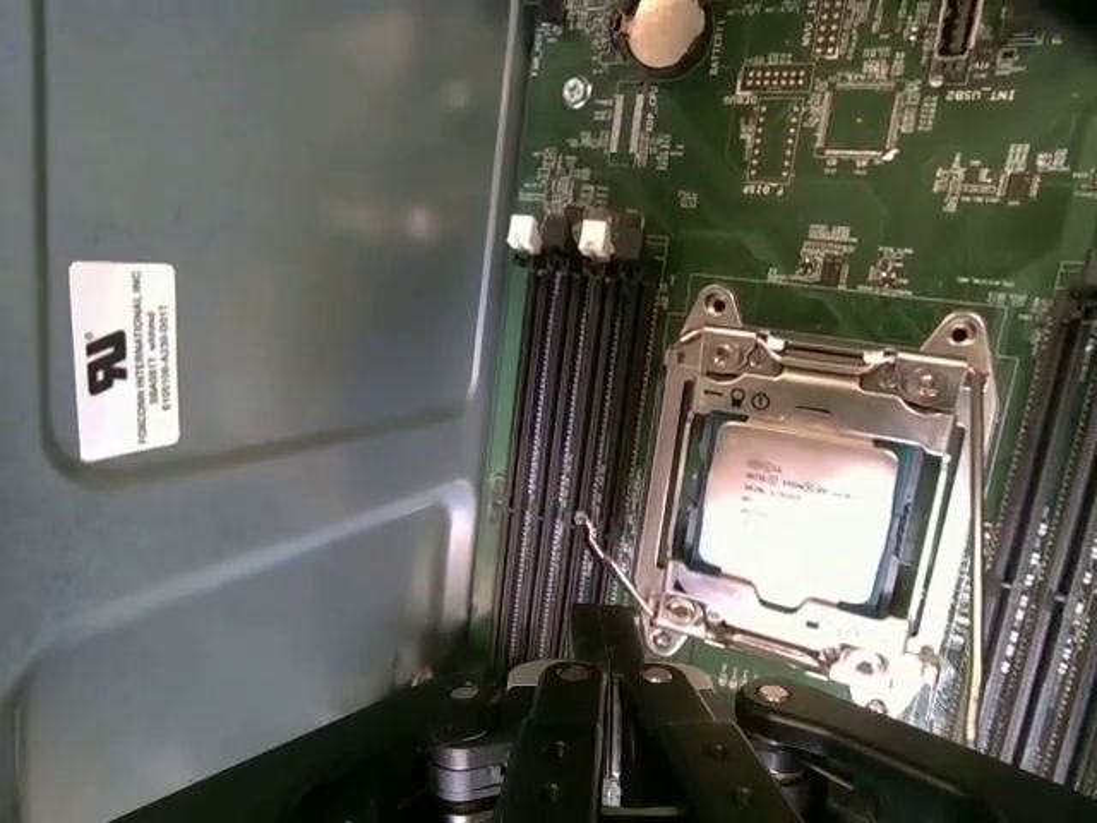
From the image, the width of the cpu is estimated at 0.043m.
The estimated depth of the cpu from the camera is 0.163m.
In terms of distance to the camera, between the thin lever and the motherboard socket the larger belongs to the thin lever.
